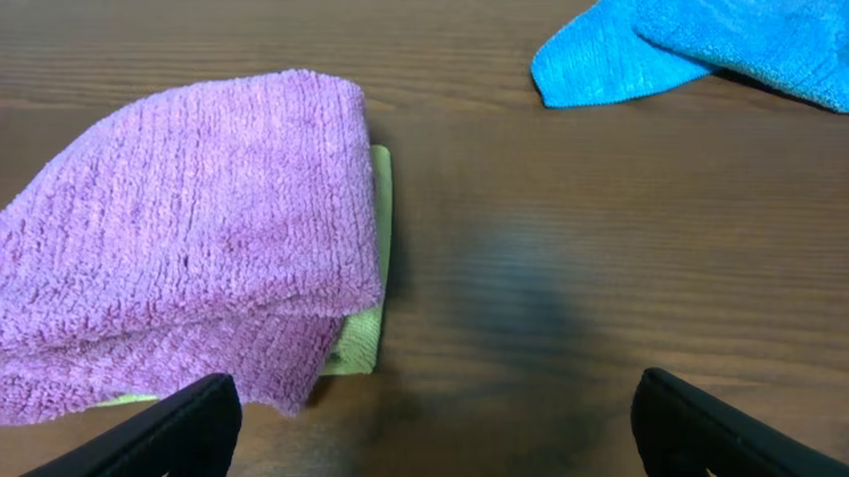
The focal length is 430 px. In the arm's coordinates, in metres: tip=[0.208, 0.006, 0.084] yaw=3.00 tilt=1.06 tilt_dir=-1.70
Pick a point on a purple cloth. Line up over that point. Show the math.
Purple cloth: at (190, 269)
Going straight down, the gripper lands at: (425, 455)
Offset right in the picture: about -0.084 m
Offset up in the picture: about 0.051 m
Picture right, in the arm's axes = (cos(yaw), sin(yaw)) = (cos(3.00), sin(3.00)) = (-0.990, 0.141)
Picture up, in the arm's axes = (-sin(yaw), cos(yaw)) = (-0.141, -0.990)
Move = offset right * picture right + offset up * picture up = -0.084 * (-0.990, 0.141) + 0.051 * (-0.141, -0.990) = (0.076, -0.062) m
Goal = tip + move = (0.208, 0.006) + (0.076, -0.062) = (0.284, -0.056) m
Distance to move = sqrt(0.076^2 + (-0.062)^2) = 0.098 m
Lined up before the move (within 0.02 m)? 0.098 >= 0.02, so no
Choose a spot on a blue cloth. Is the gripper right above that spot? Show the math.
Blue cloth: at (597, 66)
Going straight down, the gripper lands at: (425, 455)
Offset right in the picture: about 0.114 m
Offset up in the picture: about 0.235 m
Picture right, in the arm's axes = (cos(yaw), sin(yaw)) = (cos(3.00), sin(3.00)) = (-0.990, 0.141)
Picture up, in the arm's axes = (-sin(yaw), cos(yaw)) = (-0.141, -0.990)
Move = offset right * picture right + offset up * picture up = 0.114 * (-0.990, 0.141) + 0.235 * (-0.141, -0.990) = (-0.146, -0.217) m
Goal = tip + move = (0.208, 0.006) + (-0.146, -0.217) = (0.062, -0.211) m
Distance to move = sqrt((-0.146)^2 + (-0.217)^2) = 0.262 m
Lined up (within 0.02 m)? 0.262 >= 0.02, so no
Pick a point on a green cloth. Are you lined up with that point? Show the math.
Green cloth: at (352, 359)
Going straight down, the gripper lands at: (425, 455)
Offset right in the picture: about -0.032 m
Offset up in the picture: about 0.036 m
Picture right, in the arm's axes = (cos(yaw), sin(yaw)) = (cos(3.00), sin(3.00)) = (-0.990, 0.141)
Picture up, in the arm's axes = (-sin(yaw), cos(yaw)) = (-0.141, -0.990)
Move = offset right * picture right + offset up * picture up = -0.032 * (-0.990, 0.141) + 0.036 * (-0.141, -0.990) = (0.027, -0.040) m
Goal = tip + move = (0.208, 0.006) + (0.027, -0.040) = (0.235, -0.034) m
Distance to move = sqrt(0.027^2 + (-0.040)^2) = 0.048 m
Lined up (within 0.02 m)? 0.048 >= 0.02, so no
